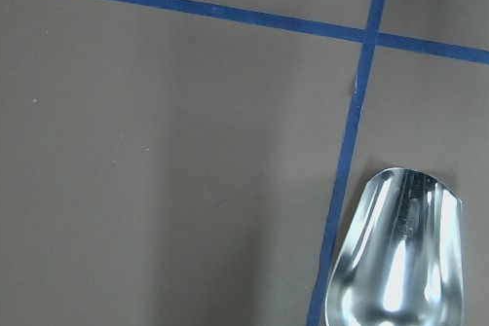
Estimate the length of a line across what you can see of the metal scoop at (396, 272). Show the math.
Real size ≈ 9.6 cm
Opposite edges: (332, 272), (462, 272)
Apparent size = 462 - 332 = 130 px
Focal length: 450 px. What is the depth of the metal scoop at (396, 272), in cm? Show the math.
Depth = focal length · real size / apparent size = 450 · 9.6 / 130 = 33.2 cm
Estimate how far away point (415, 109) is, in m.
0.346
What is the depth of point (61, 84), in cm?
36.6
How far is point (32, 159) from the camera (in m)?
0.373
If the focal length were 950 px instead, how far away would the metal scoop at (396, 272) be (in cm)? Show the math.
Depth = focal length · real size / apparent size = 950 · 9.6 / 130 = 70.2 cm
